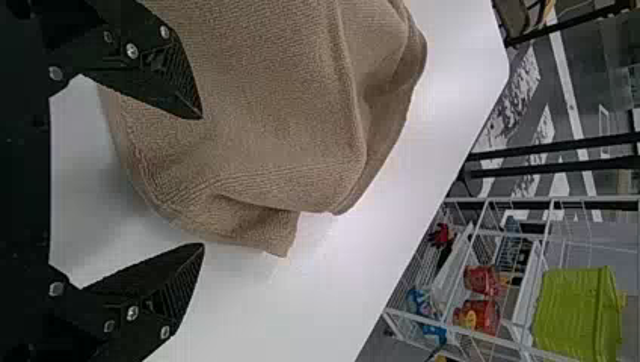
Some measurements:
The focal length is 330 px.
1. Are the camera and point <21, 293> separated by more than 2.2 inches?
yep
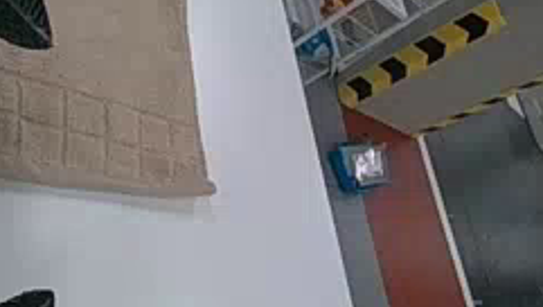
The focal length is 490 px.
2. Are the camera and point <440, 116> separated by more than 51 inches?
yep
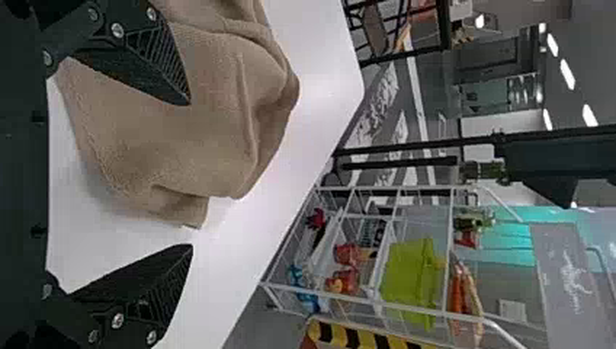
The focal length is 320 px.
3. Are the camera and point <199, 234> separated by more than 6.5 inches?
yep
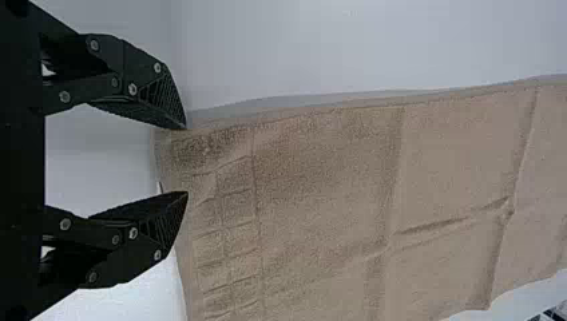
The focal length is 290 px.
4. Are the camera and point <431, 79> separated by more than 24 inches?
nope
